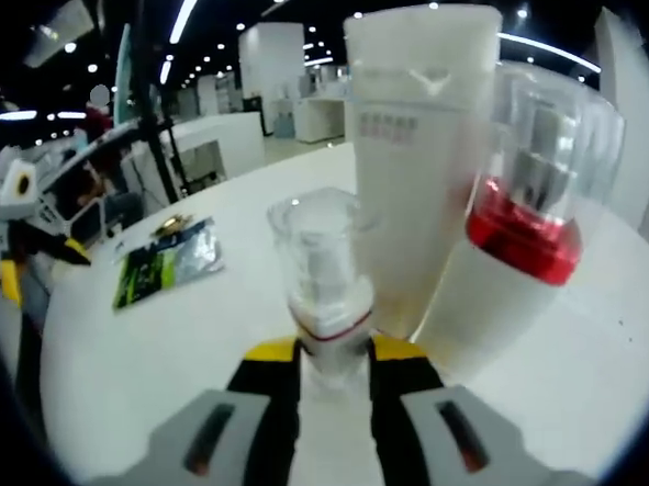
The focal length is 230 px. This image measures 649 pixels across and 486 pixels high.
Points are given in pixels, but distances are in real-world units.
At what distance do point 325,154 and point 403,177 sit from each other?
0.475 metres

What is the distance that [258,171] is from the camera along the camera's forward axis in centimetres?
44.7

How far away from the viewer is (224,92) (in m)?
3.942

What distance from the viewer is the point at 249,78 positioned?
135.46 inches

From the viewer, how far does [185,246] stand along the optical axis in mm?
256

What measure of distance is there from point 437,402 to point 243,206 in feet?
1.101

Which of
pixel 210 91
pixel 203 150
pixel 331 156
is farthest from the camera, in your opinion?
pixel 210 91

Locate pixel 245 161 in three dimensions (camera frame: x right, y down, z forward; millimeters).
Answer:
(-671, -677, 1774)

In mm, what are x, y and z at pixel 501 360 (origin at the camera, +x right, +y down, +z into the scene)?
(131, 91, 118)

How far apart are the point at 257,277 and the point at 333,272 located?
16.3 cm

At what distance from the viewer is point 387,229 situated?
0.275ft

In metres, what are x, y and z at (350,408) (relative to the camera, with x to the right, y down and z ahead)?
(0.015, 0.104, 0.116)

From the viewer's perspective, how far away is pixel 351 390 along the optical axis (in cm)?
12.6

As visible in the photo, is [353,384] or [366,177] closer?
[366,177]

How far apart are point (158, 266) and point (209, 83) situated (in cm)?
546.3

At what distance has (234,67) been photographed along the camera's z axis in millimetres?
3710

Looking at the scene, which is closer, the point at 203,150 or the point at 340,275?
the point at 340,275

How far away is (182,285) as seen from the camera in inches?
8.12

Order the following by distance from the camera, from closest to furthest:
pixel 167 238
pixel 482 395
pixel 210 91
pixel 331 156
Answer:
pixel 482 395 < pixel 167 238 < pixel 331 156 < pixel 210 91

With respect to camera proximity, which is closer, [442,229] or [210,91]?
[442,229]

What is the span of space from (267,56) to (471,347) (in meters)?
4.720

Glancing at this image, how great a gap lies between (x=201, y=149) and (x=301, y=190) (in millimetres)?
1742

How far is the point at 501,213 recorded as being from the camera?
0.045 metres
